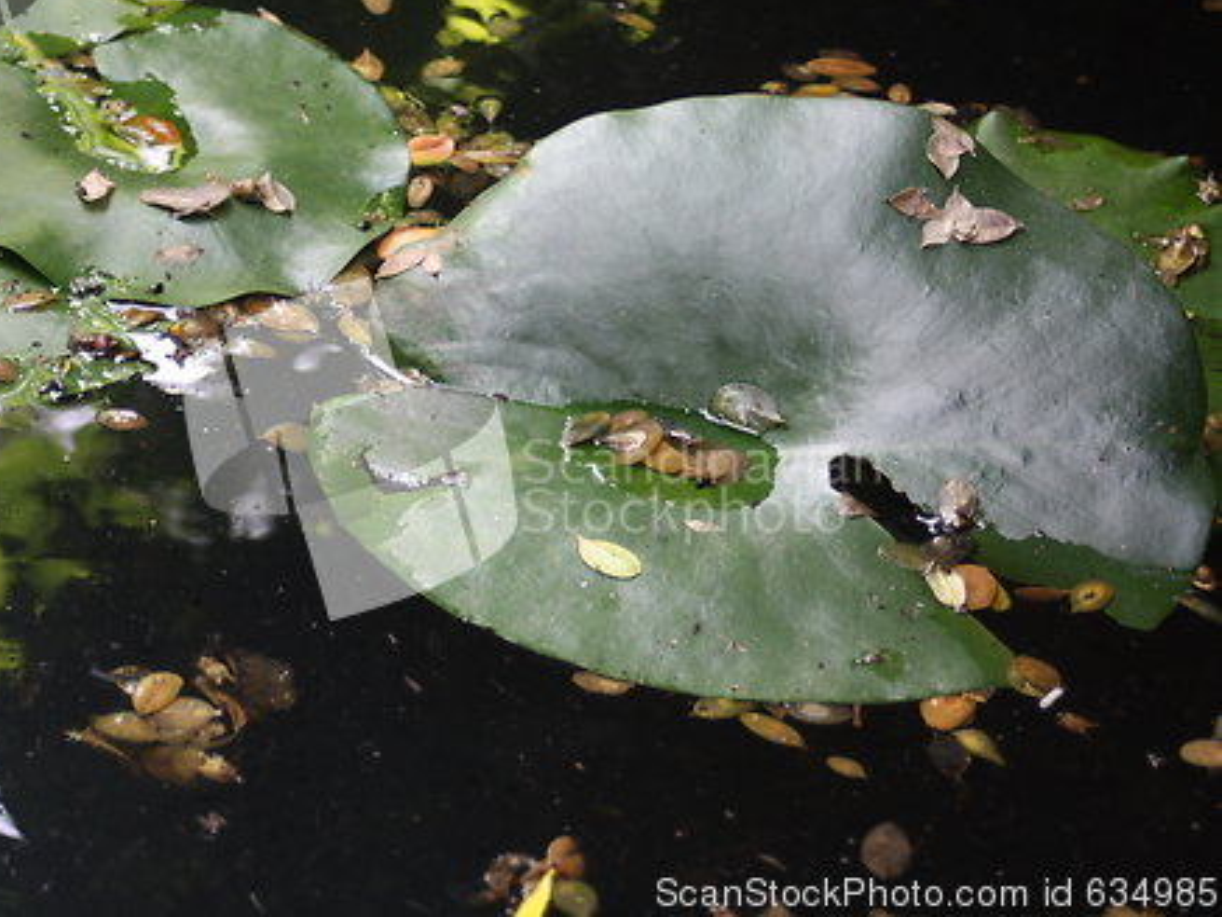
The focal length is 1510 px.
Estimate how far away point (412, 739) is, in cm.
40.7
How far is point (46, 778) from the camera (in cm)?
39.5
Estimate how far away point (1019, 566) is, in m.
0.434
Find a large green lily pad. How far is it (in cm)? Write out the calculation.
Position in the image: (845, 376)
Edge pixels: (325, 409), (1198, 426)
Apparent size = sqrt((1198 - 325)**2 + (426 - 409)**2) = 873 px
Physical size ~ 25.0 cm
Distance from the camera = focal length * physical size / apparent size = 1510 * 25.0 / 873 = 43.2 cm
